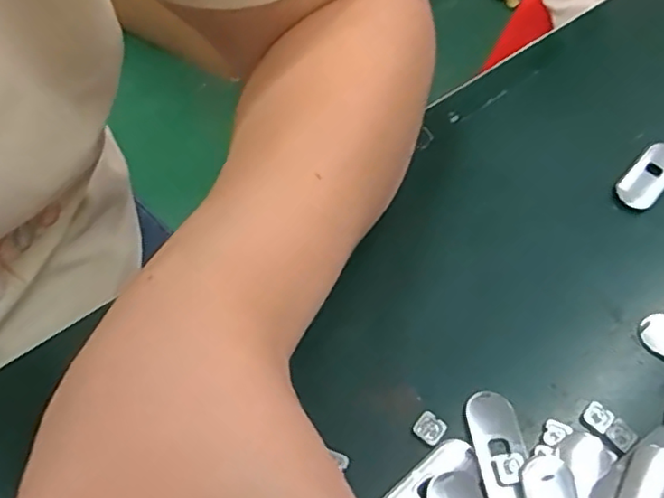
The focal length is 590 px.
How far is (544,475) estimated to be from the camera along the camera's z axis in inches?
7.97

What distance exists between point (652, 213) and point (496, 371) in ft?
0.392

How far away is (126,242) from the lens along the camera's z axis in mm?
357

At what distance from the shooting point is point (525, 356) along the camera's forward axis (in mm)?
240

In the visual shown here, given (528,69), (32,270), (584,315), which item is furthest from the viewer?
(528,69)

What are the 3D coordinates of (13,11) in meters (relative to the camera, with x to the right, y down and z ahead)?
(-0.102, -0.076, 0.193)

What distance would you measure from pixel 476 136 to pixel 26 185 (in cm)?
20.7

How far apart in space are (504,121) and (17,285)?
0.827ft

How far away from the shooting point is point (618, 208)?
280 mm

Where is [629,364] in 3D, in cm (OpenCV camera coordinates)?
(12.2, 4.8, 23.6)

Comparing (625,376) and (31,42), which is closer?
(31,42)

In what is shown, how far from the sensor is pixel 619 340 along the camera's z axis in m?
0.241

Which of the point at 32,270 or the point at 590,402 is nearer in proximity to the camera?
the point at 590,402

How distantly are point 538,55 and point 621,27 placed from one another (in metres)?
0.065

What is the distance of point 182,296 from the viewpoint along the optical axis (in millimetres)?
137

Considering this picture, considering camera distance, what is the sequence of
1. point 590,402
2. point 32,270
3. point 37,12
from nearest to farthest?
1. point 37,12
2. point 590,402
3. point 32,270

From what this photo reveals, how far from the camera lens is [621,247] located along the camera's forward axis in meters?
0.269

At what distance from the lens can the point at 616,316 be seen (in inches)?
9.73

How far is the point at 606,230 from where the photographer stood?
276 mm

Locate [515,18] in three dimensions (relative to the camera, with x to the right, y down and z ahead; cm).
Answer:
(28.7, -36.0, 90.3)

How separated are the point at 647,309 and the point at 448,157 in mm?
116
